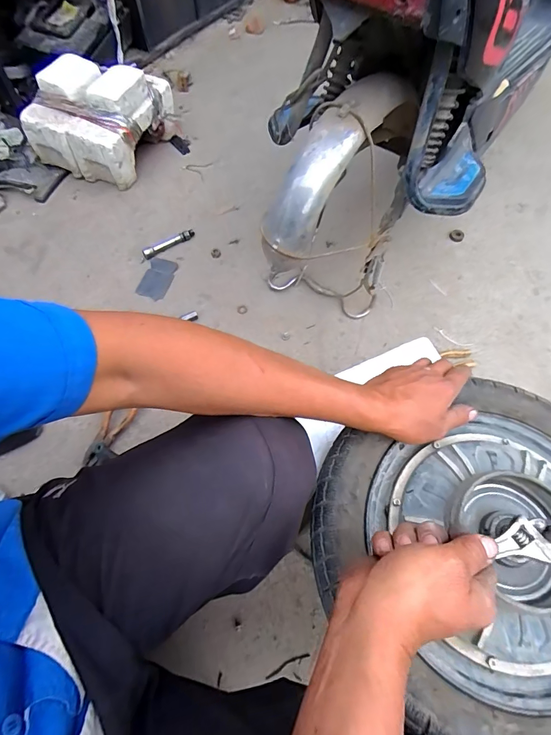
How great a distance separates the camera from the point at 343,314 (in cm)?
89.7

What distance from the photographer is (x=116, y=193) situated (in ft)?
3.56

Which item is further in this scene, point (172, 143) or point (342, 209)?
point (172, 143)

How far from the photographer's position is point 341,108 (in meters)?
0.54

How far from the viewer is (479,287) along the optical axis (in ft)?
3.05

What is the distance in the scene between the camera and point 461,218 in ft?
3.40

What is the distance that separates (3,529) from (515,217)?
1.28 m

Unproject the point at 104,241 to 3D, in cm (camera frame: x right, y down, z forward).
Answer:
(-45.8, -33.7, 101.3)

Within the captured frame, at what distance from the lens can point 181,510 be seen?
1.100ft

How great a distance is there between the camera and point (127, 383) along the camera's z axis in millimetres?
295

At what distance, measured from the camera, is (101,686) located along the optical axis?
12.71 inches

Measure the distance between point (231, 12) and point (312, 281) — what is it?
6.726 feet

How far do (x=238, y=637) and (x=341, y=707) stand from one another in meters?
0.44

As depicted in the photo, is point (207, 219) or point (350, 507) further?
point (207, 219)

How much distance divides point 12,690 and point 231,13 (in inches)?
109.15

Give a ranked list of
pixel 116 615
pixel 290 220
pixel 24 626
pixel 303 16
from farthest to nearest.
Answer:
pixel 303 16 > pixel 290 220 > pixel 116 615 > pixel 24 626

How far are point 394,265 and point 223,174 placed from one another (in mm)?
598

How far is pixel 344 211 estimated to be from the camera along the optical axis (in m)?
1.04

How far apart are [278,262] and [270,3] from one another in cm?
216.8

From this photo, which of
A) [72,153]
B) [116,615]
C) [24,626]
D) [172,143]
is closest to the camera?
[24,626]

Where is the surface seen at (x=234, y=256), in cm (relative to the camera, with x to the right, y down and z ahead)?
(-10.5, -28.7, 97.7)

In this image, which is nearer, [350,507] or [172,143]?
[350,507]

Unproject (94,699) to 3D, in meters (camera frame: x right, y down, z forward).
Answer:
(-0.151, 0.276, 0.316)
